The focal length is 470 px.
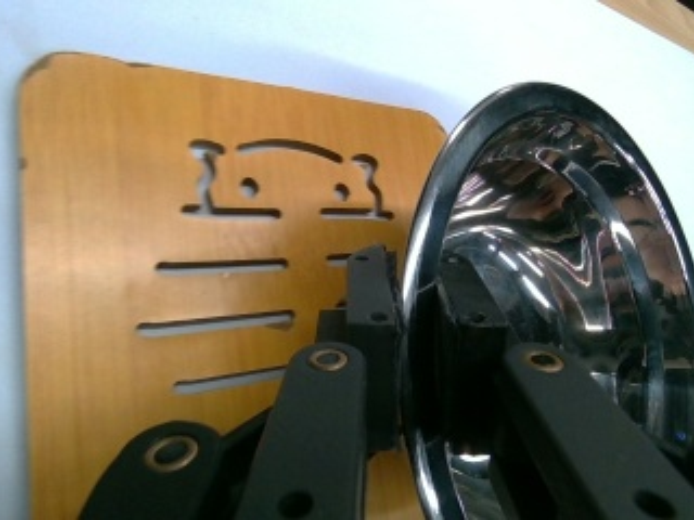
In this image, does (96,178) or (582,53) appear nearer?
(96,178)

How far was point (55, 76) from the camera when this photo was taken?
120 millimetres

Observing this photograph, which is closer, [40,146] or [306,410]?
[306,410]

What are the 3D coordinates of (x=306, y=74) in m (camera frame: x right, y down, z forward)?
(-0.014, -0.065, 0.166)

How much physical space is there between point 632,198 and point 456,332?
0.136 meters

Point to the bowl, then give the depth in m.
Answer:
[575, 269], 0.178 m

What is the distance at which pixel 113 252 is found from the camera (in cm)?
11.8

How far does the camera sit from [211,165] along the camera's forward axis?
13.6 centimetres

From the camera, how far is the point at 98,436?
0.107m

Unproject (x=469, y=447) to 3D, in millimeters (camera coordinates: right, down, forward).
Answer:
(22, 33, 82)

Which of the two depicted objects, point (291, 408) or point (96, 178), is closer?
point (291, 408)

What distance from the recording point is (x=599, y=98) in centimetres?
26.7

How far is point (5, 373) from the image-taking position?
105mm

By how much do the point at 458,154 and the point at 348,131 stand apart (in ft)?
0.237

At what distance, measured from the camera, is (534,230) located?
0.177 meters

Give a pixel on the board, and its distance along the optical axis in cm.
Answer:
(122, 217), 12.0 cm

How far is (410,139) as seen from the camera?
176 mm

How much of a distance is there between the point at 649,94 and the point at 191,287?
32.2 cm

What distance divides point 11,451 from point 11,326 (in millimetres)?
27
